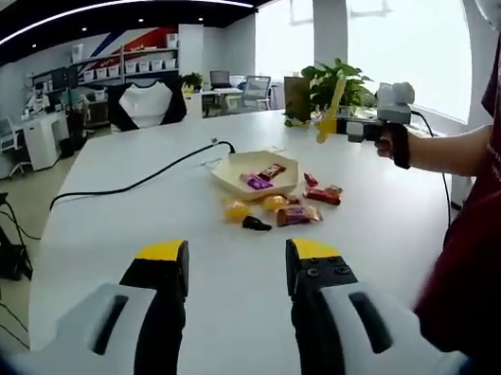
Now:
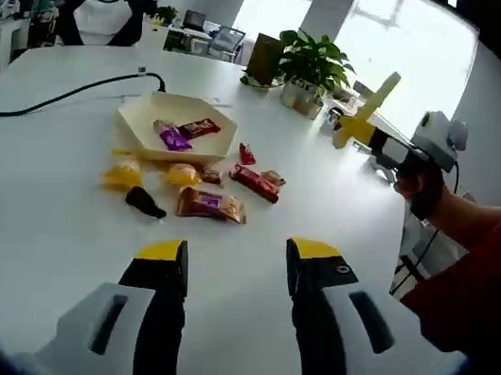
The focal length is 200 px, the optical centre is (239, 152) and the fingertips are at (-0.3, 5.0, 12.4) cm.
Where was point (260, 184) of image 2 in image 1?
[326, 195]
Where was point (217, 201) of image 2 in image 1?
[302, 210]
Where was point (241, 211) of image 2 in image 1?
[318, 213]
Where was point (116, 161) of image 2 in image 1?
[225, 206]
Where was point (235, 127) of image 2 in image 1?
[296, 163]
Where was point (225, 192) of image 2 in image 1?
[305, 205]
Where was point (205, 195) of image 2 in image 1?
[292, 210]
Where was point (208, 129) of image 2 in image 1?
[278, 170]
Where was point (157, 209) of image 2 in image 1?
[266, 225]
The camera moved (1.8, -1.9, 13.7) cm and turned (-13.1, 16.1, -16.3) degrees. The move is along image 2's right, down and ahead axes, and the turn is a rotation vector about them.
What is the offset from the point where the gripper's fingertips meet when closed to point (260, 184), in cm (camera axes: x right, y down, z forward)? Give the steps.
Same point in image 1: (326, 195)
Lens distortion: too large to triangulate
Estimated depth ~ 29.8 cm
Right of the camera ~ 3.3 cm
Down from the camera ~ 4.7 cm
Offset = (right, down, depth) - fingertips = (3.3, 4.7, 29.8) - (-0.3, 5.0, 12.4) = (3.6, -0.3, 17.4) cm
Is that point where the fingertips would close? no
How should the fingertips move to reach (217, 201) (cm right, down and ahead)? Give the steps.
Same point in image 1: (302, 210)
Lens distortion: too large to triangulate
Estimated depth ~ 22.9 cm
Right of the camera = (x - centre x) * depth / focal length = (217 - 239) * 22.9 / 200 = -2.5 cm
Down from the camera = (y - centre y) * depth / focal length = (201 - 152) * 22.9 / 200 = 5.6 cm
Offset = (right, down, depth) - fingertips = (-2.5, 5.6, 22.9) - (-0.3, 5.0, 12.4) = (-2.2, 0.6, 10.5) cm
Is that point where the fingertips would close? no
